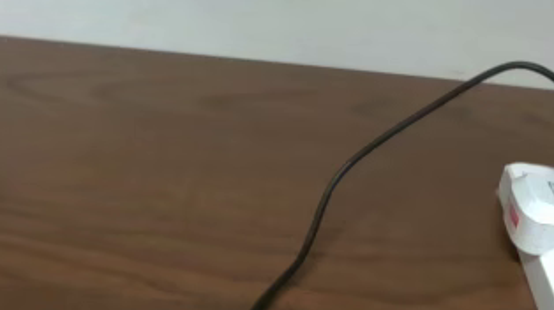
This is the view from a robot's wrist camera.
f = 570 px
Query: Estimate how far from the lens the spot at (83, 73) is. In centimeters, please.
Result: approximately 57.9cm
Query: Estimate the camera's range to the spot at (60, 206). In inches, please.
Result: approximately 15.6in
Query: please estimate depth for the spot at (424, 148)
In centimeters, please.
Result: approximately 47.0cm
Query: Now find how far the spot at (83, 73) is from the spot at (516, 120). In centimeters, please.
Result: approximately 41.8cm
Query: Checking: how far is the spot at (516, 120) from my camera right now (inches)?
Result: approximately 20.4in
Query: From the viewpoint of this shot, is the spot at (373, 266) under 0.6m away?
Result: yes
